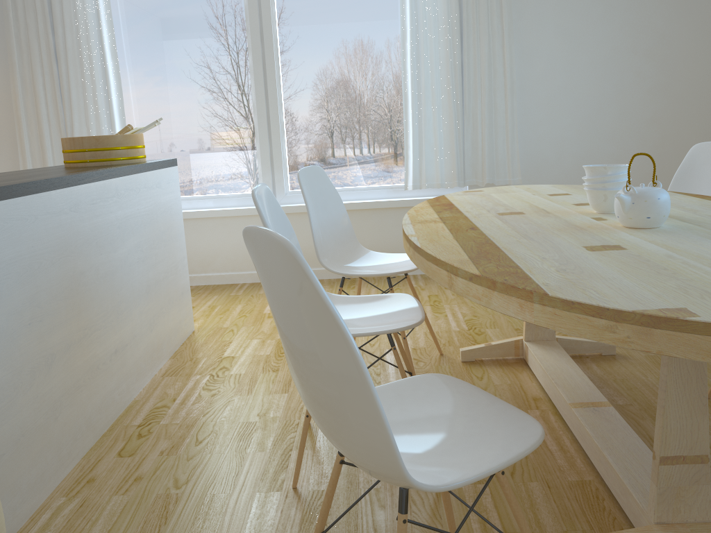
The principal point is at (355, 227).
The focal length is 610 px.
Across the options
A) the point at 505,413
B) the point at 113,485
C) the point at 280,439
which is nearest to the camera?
the point at 505,413

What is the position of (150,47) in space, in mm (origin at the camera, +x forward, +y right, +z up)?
(4266, -1424, 1251)

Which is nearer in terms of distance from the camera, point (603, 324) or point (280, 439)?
point (603, 324)

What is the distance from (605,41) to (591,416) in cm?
295

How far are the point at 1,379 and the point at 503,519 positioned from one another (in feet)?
4.62

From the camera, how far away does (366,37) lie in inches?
166

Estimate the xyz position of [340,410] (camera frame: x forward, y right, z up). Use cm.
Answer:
(100, -2, -30)

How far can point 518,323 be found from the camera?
10.5 feet

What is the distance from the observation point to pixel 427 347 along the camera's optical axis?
2935mm

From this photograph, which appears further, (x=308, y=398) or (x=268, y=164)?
(x=268, y=164)

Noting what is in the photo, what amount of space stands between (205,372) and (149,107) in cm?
229

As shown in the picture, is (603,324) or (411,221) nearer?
(603,324)

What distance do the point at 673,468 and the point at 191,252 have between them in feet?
11.7

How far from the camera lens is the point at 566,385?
7.25ft

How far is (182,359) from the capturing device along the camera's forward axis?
296 cm

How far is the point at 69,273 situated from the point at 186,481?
79 cm

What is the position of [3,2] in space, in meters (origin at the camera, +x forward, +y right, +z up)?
(4.09, -2.34, 1.50)

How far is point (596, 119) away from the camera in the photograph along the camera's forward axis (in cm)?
417

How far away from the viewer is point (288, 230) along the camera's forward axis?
206cm

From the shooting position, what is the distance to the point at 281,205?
4.36m

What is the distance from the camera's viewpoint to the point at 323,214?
2.72 m

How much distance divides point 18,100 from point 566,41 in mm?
3719

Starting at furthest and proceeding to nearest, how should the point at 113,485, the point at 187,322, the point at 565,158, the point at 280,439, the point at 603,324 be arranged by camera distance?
the point at 565,158 > the point at 187,322 > the point at 280,439 > the point at 113,485 > the point at 603,324
